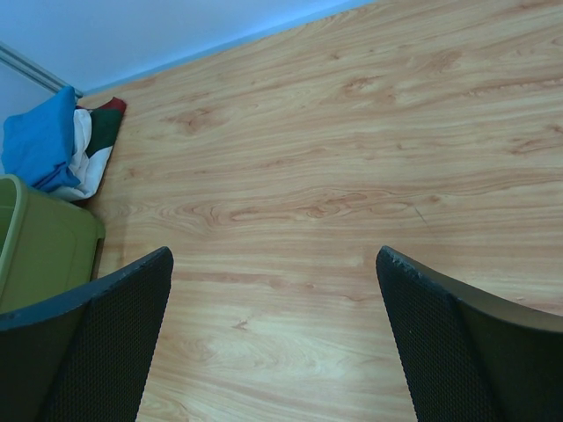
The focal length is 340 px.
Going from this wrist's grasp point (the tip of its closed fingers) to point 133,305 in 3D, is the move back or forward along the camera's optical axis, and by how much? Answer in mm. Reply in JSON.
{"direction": "back", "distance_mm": 41}

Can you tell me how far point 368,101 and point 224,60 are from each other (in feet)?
1.049

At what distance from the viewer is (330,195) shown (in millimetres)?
458

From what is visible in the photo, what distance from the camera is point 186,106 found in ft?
2.178

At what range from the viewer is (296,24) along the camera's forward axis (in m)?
0.593

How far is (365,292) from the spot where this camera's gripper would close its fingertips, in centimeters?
28.0

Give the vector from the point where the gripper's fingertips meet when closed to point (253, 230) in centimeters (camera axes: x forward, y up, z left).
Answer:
(34.9, -1.1, 3.4)

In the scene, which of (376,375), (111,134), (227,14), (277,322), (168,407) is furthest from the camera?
(111,134)

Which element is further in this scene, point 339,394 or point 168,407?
point 168,407

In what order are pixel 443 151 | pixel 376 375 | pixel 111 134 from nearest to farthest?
pixel 376 375 → pixel 443 151 → pixel 111 134

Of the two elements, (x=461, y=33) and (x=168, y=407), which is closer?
(x=461, y=33)

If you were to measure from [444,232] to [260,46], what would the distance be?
45.8 centimetres

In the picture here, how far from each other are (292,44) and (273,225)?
32.2cm

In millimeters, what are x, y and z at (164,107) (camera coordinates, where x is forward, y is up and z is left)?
(697, 209, 233)

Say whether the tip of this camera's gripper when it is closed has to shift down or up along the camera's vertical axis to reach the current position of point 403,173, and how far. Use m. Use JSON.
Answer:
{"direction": "up", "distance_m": 0.065}

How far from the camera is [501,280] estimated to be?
0.338m

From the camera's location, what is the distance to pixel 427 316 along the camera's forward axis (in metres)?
0.102

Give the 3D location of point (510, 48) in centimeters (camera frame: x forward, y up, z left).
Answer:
(40.6, 19.4, -28.1)

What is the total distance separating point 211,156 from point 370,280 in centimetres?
34.0

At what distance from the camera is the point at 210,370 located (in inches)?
18.08

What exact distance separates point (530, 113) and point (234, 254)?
0.405 metres

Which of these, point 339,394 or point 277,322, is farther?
point 277,322

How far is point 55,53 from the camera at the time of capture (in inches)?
30.56

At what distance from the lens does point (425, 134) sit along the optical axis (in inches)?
16.64

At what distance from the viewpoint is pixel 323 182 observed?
0.469 metres

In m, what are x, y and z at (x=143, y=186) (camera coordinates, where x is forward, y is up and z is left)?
(0.648, 0.043, 0.255)

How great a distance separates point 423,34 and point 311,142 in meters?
0.213
